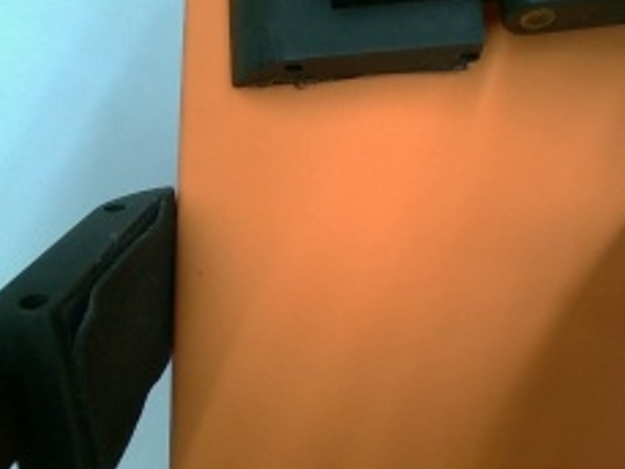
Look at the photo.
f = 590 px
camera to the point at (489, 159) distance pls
Estimated at 85 millimetres.
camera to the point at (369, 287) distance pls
Estimated at 83 millimetres.
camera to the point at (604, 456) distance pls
Estimated at 77 millimetres.
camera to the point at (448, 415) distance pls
Estimated at 79 millimetres.
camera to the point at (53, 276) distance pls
Estimated at 70 millimetres.
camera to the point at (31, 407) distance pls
Estimated at 67 millimetres.
